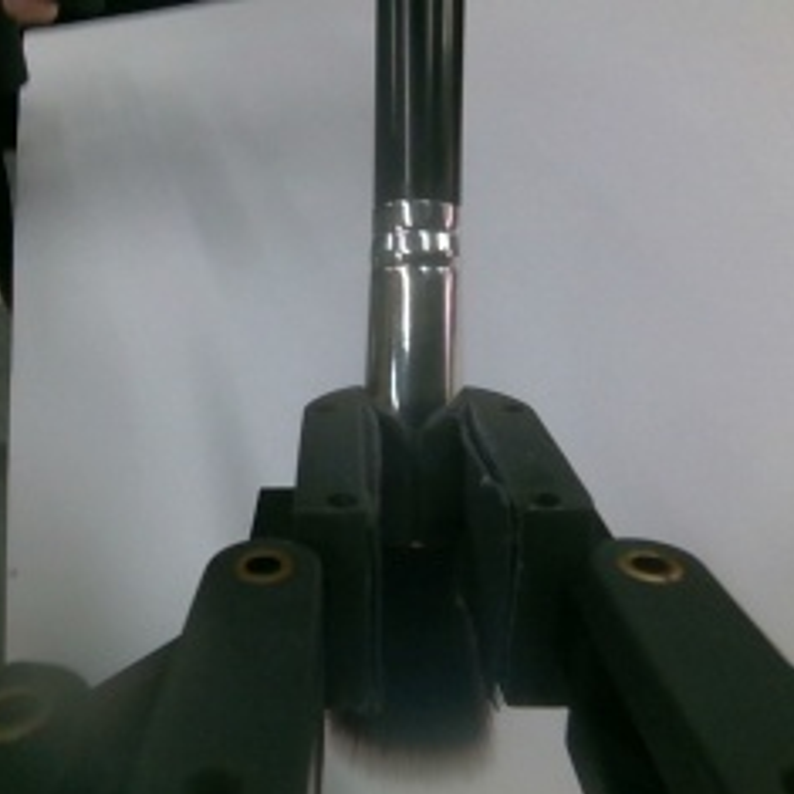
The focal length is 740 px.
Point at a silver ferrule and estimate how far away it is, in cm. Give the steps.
Pixel: (413, 224)
Edges: (409, 424), (415, 201)
Size in the image = √((415 − 409)² + (424 − 201)²) = 223 px
Real size ≈ 2.5 cm
Depth = focal length × real size ÷ size in the image = 740 × 2.5 ÷ 223 = 8.3 cm
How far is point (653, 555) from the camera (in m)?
0.069
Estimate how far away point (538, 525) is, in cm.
7.0
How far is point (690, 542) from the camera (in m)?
0.219
